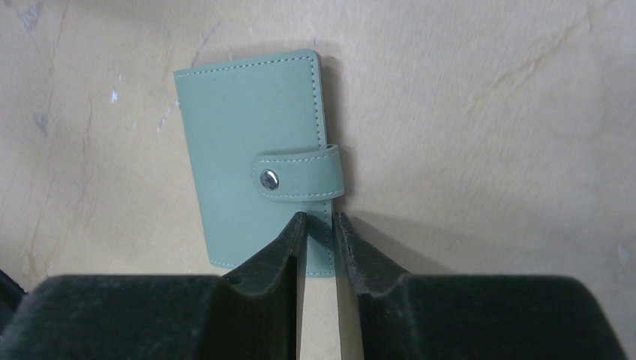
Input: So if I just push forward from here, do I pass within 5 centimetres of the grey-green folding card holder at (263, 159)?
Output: yes
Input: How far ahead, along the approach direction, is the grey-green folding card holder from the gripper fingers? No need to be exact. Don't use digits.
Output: two centimetres
